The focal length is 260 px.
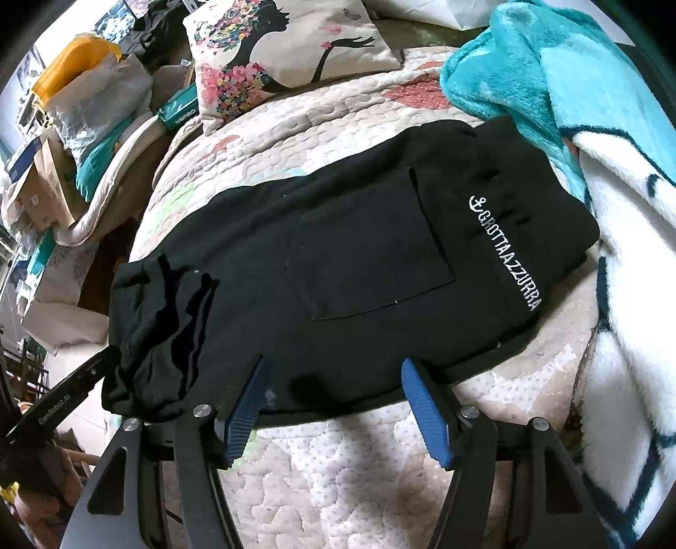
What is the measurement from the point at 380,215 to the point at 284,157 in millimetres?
173

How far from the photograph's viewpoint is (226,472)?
12.9 centimetres

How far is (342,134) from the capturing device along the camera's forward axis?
0.811 feet

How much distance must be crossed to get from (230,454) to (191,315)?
0.143m

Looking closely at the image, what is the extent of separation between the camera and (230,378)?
147 millimetres

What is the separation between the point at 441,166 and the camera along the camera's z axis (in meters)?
0.135

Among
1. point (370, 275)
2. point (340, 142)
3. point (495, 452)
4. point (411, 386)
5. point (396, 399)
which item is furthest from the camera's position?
point (340, 142)

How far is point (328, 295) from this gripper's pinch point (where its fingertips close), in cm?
4.2

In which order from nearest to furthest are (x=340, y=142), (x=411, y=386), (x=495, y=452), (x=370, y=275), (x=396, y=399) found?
(x=495, y=452)
(x=411, y=386)
(x=396, y=399)
(x=370, y=275)
(x=340, y=142)

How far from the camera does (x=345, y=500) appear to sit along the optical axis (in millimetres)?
105

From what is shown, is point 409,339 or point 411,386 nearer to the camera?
point 411,386

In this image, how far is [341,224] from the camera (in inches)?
6.50

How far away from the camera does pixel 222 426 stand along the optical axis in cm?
6.8

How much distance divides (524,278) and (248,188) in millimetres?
227

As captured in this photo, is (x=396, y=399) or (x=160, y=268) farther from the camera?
(x=160, y=268)

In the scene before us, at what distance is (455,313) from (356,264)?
63 mm

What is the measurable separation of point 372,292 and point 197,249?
0.180m

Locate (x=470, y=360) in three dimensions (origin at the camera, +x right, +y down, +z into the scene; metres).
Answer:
(0.067, 0.034, 0.114)

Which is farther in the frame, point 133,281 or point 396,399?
point 133,281

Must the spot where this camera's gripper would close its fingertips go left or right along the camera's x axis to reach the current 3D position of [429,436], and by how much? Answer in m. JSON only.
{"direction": "right", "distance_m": 0.032}

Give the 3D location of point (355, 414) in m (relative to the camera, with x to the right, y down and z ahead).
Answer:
(0.011, 0.066, 0.128)

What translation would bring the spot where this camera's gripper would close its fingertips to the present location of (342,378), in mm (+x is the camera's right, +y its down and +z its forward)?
(3, 9, 2)

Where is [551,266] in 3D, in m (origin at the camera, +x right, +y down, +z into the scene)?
(0.109, -0.012, 0.096)

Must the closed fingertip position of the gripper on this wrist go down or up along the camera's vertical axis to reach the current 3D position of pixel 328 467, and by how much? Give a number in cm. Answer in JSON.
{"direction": "down", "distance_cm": 5.9}

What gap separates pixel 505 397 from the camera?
0.341 ft

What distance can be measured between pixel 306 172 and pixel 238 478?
0.861 ft

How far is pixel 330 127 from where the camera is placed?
0.850 ft
